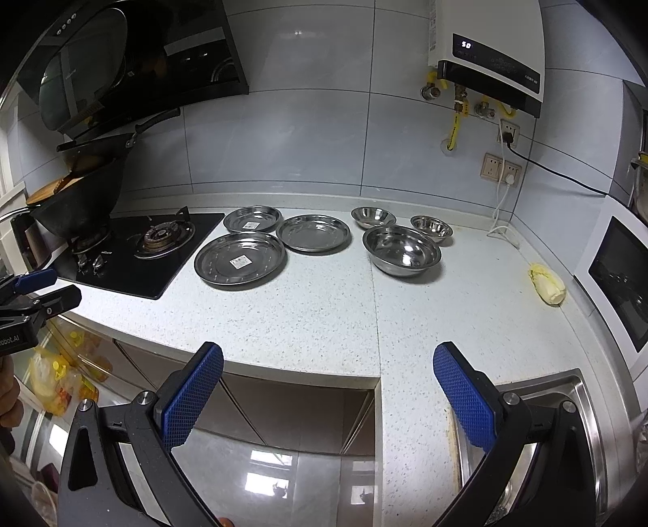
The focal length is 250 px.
The real width of the large bowl at <402, 250> is roughly 0.164m.
The range from the camera to the large bowl at <402, 250> is 0.540m.
As far as I can tell, the small bowl at <431, 228> is 0.620m from the camera.
Taking depth into account, the large bowl at <402, 250> and the small bowl at <431, 228> are 0.156m apart.
